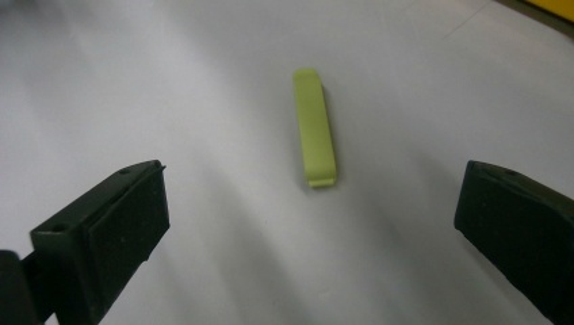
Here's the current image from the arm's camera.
Farther one, point (125,201) or point (444,14)?
Point (444,14).
Farther one, point (107,169) or point (18,31)?
Point (18,31).
Farther one, point (548,14) or point (409,171)?
Point (548,14).
How far off is point (345,73) from whoever took this picture?
Around 15.7 centimeters.
I'm wondering how far point (18,31) is from point (409,171).
Around 26.2 centimeters.
dist point (444,14) to point (125,201)?
Around 19.0 centimeters.
